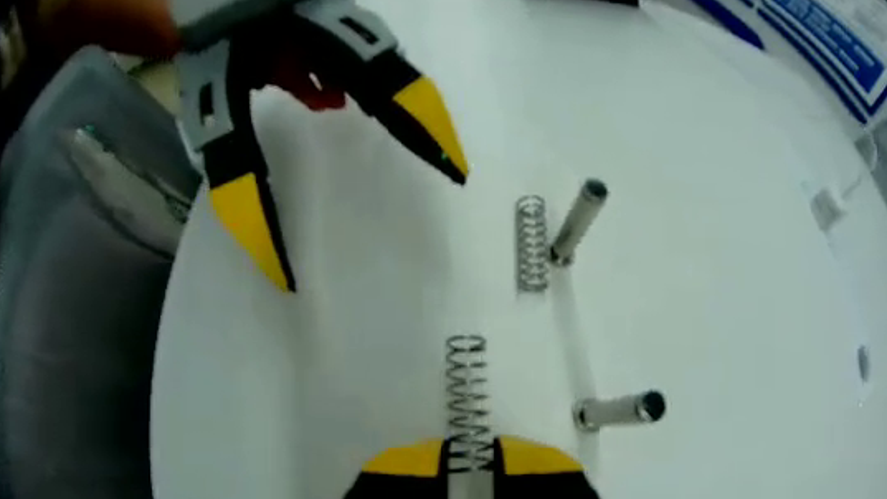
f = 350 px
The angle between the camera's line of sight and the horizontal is 61°.
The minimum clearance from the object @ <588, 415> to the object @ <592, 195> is 7.1 cm.
